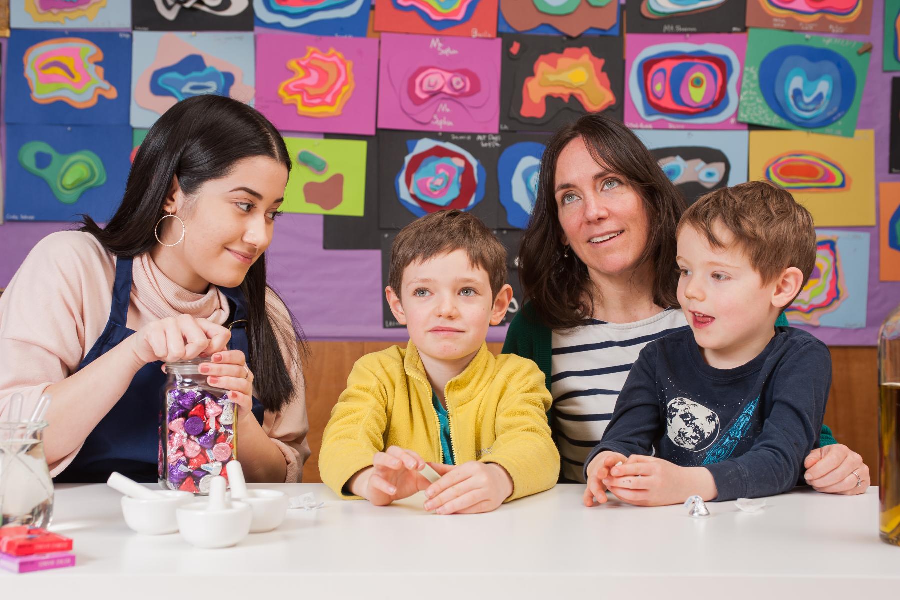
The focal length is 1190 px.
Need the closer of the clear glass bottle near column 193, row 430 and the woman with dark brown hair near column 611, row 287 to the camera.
The clear glass bottle.

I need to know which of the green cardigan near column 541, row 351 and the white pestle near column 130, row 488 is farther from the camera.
The green cardigan.

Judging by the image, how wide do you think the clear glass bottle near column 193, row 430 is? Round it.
About 10 cm.

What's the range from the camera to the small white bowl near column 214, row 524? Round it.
About 129 cm.

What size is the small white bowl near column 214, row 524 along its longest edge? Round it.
About 8 cm.

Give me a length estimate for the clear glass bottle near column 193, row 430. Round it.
About 17 cm.

